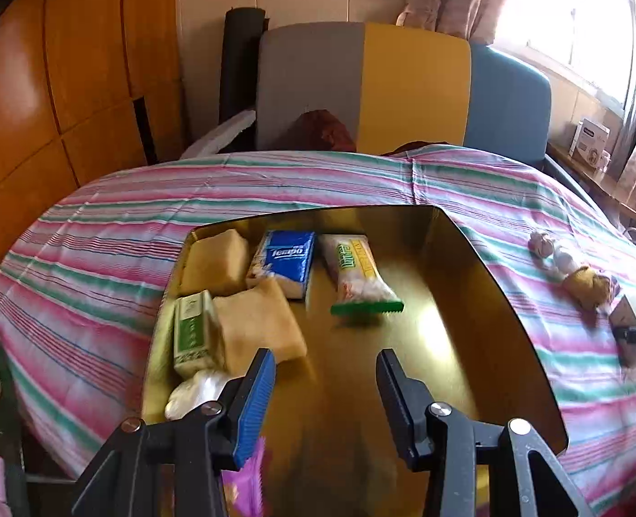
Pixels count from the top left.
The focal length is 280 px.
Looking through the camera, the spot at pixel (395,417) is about 7.8 cm away.
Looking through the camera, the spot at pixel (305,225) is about 29.2 cm away.
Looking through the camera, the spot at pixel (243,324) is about 18.7 cm away.
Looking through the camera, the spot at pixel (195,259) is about 25.1 cm away.
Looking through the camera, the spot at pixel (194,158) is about 52.3 cm away.
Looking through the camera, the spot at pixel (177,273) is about 23.2 cm away.
